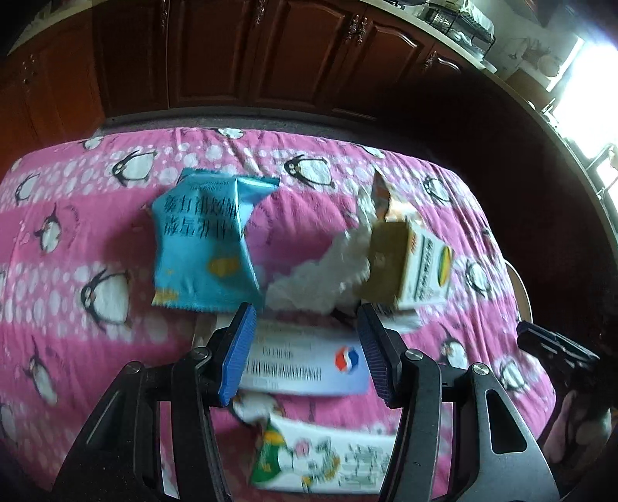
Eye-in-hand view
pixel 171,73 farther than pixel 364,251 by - 57.9 centimetres
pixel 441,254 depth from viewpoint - 16.4 centimetres
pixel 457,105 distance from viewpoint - 105.8 centimetres
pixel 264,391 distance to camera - 14.2 centimetres
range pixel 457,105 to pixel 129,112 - 187.3 centimetres
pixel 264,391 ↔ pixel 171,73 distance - 121.9 centimetres
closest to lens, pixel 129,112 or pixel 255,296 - pixel 255,296
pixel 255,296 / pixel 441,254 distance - 14.0 centimetres
